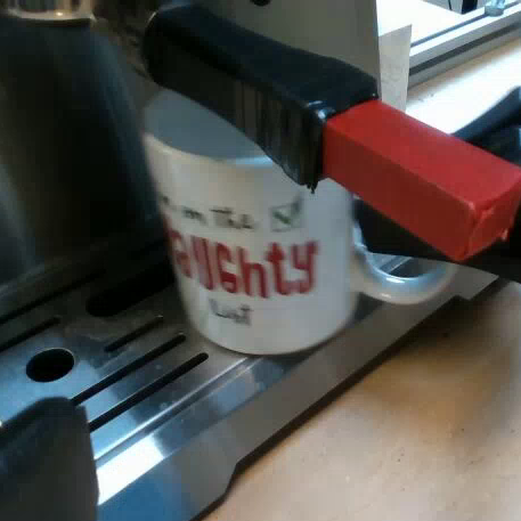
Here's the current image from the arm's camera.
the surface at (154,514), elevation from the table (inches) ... 1.1
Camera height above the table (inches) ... 10.8
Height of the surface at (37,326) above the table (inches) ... 2.3
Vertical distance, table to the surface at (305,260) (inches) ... 4.2
